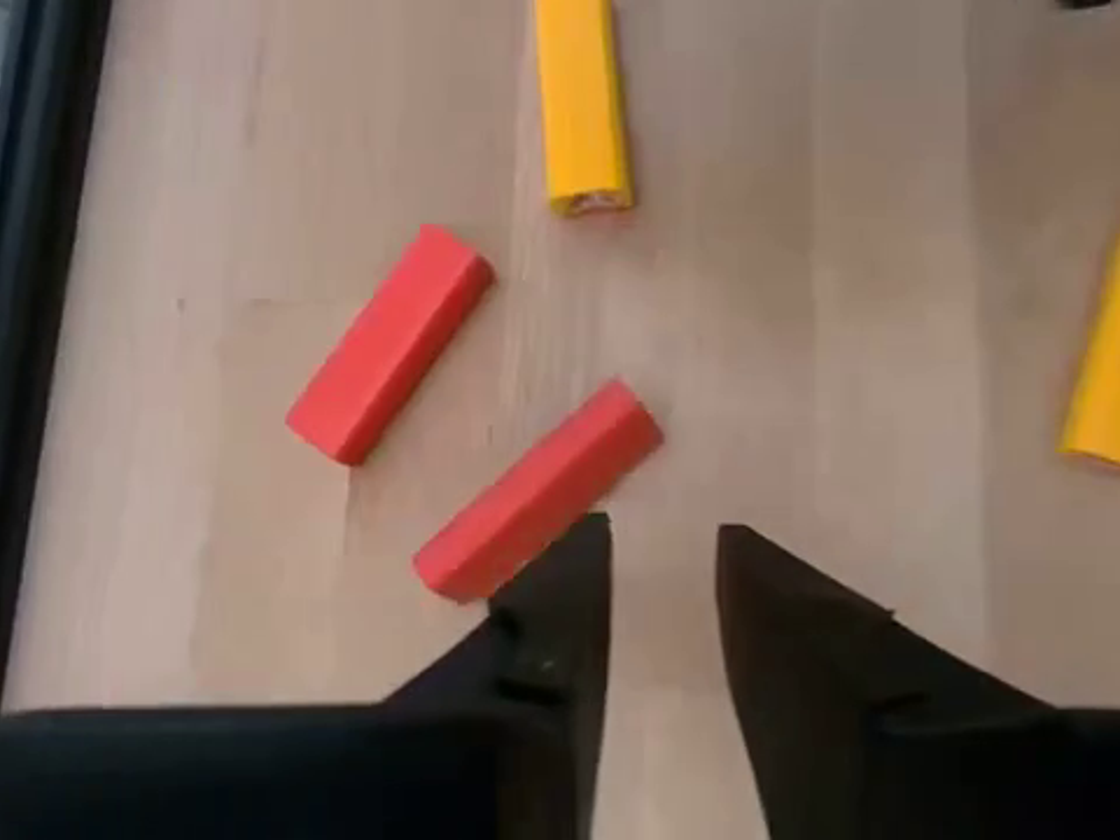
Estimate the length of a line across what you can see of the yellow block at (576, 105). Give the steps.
Actual span ≈ 2.4 cm
Edges: (543, 108), (622, 101)
Span in pixels = √((622 − 543)² + (108 − 101)²) = 79 px
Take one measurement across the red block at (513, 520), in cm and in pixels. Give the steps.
Actual span ≈ 7.9 cm
Edges: (435, 592), (642, 403)
Span in pixels = √((642 − 435)² + (592 − 403)²) = 280 px
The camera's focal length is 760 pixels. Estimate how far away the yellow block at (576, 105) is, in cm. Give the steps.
Distance from the camera = focal length × actual span ÷ span in pixels = 760 × 2.4 ÷ 79 = 23.1 cm
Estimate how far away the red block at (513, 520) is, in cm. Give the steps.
Distance from the camera = focal length × actual span ÷ span in pixels = 760 × 7.9 ÷ 280 = 21.4 cm
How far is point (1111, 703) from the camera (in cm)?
19.8
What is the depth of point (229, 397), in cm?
24.8
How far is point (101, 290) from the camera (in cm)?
26.1
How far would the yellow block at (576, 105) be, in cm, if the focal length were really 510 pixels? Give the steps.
Distance from the camera = focal length × actual span ÷ span in pixels = 510 × 2.4 ÷ 79 = 15.5 cm
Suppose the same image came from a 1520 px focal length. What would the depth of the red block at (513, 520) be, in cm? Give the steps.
Distance from the camera = focal length × actual span ÷ span in pixels = 1520 × 7.9 ÷ 280 = 42.9 cm
